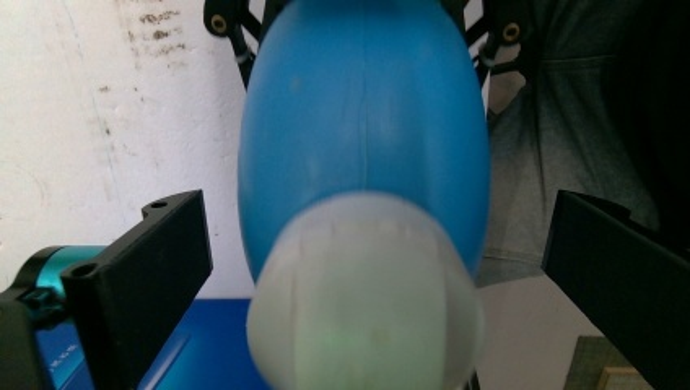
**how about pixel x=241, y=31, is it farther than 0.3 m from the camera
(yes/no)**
No.

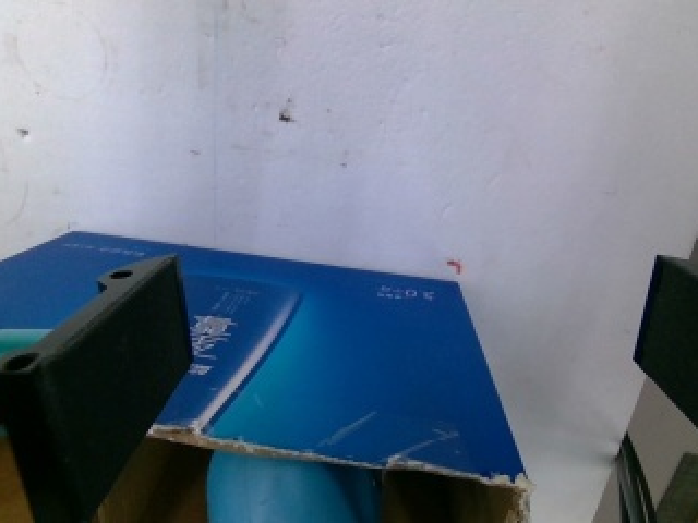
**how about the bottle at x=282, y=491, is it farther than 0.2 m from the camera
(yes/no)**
No.

